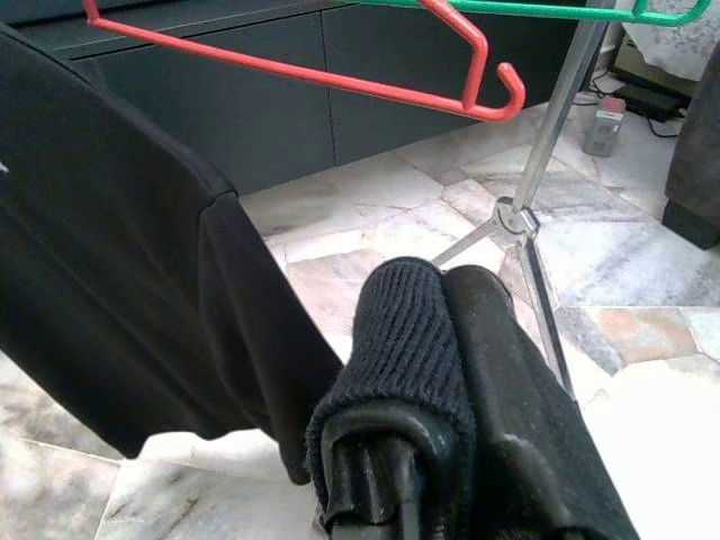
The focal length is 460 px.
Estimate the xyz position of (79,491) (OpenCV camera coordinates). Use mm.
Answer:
(-456, 367, 750)

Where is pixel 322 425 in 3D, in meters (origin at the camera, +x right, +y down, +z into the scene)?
(-0.005, 0.023, 0.065)

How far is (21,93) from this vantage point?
8.52 inches

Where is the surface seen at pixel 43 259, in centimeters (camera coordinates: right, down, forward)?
(-21.8, -0.4, 31.7)

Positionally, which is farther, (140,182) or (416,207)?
(416,207)

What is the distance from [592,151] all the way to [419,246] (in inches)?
26.14

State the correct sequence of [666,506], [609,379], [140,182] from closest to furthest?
1. [140,182]
2. [666,506]
3. [609,379]

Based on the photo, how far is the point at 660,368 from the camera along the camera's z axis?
855mm

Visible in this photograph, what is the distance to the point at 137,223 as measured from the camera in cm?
24.7

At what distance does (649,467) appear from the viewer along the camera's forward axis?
73.2 centimetres

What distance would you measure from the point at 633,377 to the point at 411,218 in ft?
1.979

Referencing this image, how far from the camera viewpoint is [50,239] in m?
0.292

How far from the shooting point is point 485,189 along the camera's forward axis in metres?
1.264

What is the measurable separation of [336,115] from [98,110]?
738 mm

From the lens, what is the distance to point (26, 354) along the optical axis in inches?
17.15

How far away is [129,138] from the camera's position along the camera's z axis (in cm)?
21.4

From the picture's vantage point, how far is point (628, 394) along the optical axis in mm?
822

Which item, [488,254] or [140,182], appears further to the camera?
[488,254]

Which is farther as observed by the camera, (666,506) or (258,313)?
(666,506)

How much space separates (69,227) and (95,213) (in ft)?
0.106

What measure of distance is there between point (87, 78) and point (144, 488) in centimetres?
73.9

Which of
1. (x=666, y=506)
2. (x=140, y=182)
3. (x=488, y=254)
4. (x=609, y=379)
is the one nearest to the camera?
(x=140, y=182)

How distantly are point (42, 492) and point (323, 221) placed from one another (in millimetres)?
780
